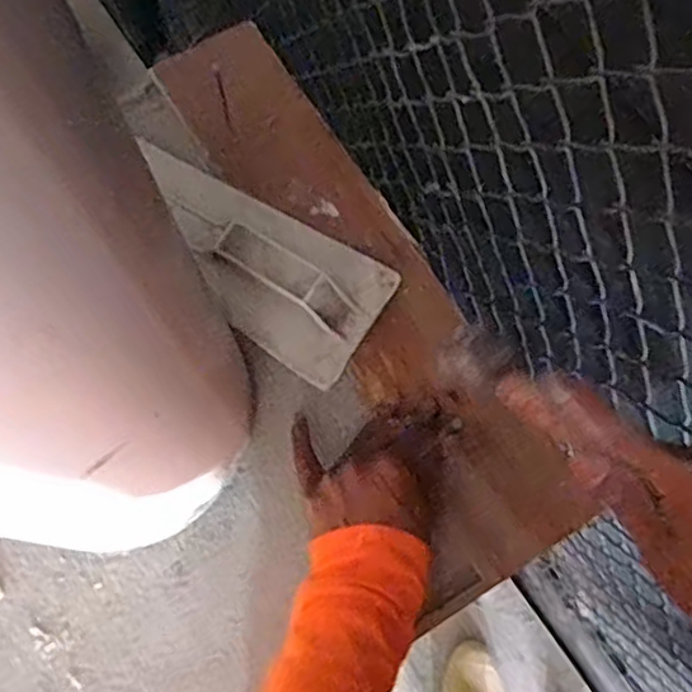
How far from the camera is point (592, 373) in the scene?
0.766 m

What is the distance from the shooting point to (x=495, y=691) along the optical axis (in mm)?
1246

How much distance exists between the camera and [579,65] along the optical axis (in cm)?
52.2

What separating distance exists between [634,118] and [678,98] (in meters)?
0.051

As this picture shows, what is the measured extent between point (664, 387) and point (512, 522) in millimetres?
204

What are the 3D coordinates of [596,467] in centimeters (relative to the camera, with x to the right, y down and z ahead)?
(13.2, 6.4, 38.3)

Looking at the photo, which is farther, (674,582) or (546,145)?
(546,145)

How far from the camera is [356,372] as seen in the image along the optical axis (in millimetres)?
593

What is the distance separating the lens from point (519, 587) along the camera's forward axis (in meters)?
1.336

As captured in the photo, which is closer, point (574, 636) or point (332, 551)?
point (332, 551)

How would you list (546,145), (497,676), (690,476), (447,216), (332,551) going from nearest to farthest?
(690,476) → (332,551) → (546,145) → (447,216) → (497,676)

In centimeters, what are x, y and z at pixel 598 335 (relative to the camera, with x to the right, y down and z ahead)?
(24.7, -1.0, 71.4)

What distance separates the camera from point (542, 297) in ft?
2.513

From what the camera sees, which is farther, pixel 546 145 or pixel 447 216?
pixel 447 216

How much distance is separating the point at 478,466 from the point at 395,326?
12.9 cm

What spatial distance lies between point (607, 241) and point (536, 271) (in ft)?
0.461

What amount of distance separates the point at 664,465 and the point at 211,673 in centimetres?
35.4

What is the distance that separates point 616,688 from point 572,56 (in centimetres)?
116.9

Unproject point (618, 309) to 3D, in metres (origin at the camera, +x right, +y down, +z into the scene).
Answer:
(0.244, -0.033, 0.653)

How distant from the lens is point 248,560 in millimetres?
561

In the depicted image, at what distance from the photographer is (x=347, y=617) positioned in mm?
443

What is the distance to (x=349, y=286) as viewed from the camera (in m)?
0.600

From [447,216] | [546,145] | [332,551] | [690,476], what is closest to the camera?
[690,476]
